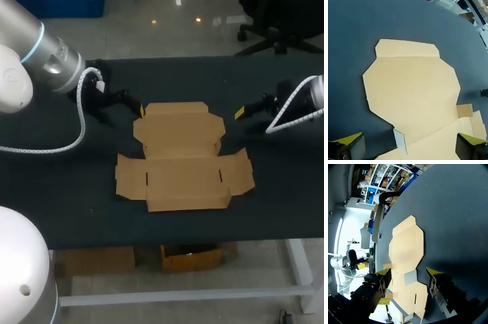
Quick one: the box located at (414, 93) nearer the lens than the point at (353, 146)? No
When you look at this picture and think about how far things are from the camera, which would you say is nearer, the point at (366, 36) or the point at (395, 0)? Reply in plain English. The point at (366, 36) is closer.
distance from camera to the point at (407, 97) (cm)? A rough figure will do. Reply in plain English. It's about 26 cm away.
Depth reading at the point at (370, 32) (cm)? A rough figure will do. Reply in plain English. It's 26 cm away.
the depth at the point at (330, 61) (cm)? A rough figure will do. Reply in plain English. Looks like 20 cm.
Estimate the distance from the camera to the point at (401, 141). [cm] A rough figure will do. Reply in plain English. That's 19 cm.
